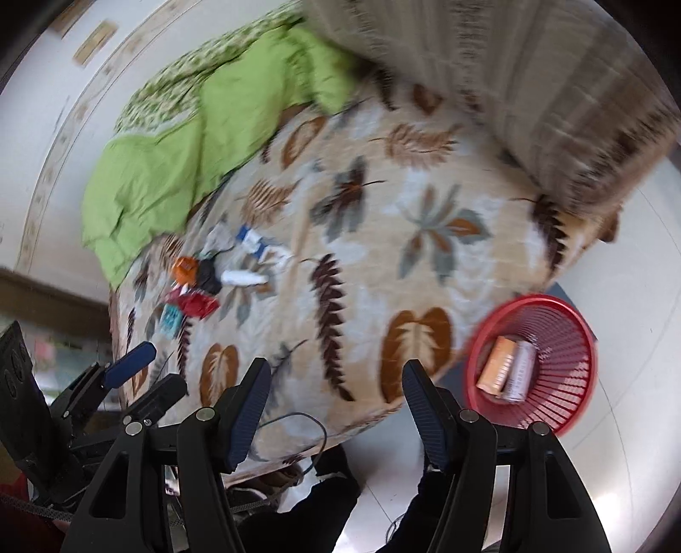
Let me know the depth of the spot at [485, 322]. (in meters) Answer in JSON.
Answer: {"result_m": 0.315}
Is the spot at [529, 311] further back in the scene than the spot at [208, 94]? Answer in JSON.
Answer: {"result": false}
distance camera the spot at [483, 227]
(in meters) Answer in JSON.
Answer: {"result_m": 0.335}
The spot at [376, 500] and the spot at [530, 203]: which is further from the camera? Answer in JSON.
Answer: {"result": "spot at [376, 500]"}
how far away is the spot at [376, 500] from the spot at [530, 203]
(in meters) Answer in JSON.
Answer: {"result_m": 0.886}
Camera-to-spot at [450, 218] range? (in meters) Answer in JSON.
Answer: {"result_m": 0.361}
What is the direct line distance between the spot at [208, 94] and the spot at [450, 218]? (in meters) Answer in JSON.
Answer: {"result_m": 0.700}
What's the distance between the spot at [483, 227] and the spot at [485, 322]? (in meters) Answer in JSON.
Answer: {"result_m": 0.140}
